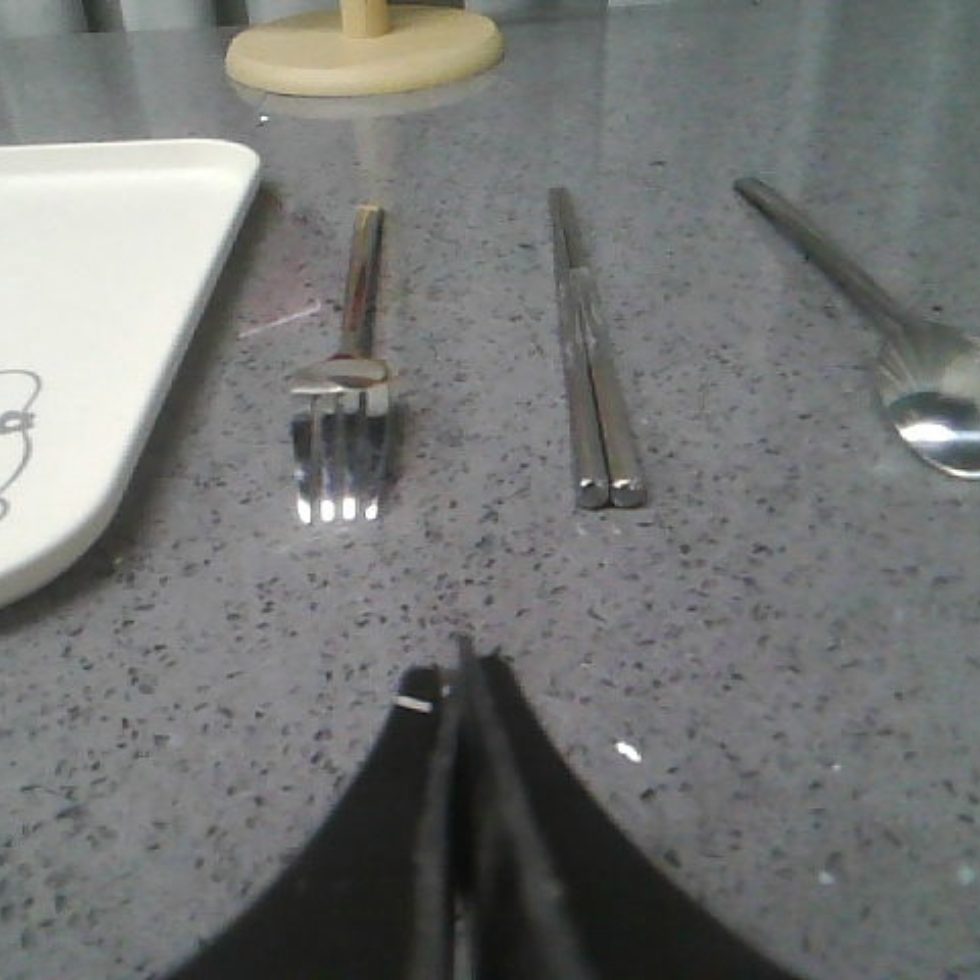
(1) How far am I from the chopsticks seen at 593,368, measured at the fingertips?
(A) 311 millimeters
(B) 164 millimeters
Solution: (B)
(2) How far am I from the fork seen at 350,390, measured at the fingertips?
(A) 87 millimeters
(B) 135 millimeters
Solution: (B)
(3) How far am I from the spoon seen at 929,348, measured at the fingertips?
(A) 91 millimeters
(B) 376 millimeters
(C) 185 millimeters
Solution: (C)
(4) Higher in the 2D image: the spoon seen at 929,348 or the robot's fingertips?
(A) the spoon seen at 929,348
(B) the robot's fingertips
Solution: (A)
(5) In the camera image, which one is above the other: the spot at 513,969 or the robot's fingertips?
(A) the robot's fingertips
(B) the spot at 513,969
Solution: (A)
